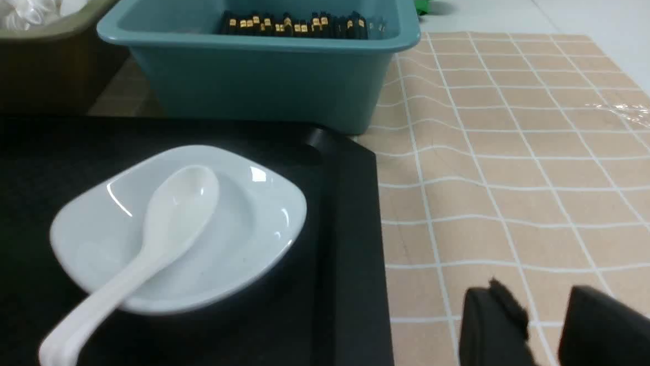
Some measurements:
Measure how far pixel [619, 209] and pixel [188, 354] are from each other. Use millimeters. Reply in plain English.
The actual distance between pixel [619, 209] and pixel [188, 354] is close to 290 millimeters.
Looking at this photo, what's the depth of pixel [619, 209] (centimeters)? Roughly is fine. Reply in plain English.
In this image, the depth of pixel [619, 209] is roughly 34 centimeters.
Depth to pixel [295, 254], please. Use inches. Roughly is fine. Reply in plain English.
Pixel [295, 254] has a depth from the camera of 12 inches.
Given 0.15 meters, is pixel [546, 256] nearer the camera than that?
No
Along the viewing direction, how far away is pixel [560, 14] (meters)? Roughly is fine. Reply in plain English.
From the lens, pixel [560, 14] is about 0.64 meters away.
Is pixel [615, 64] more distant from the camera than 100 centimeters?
No
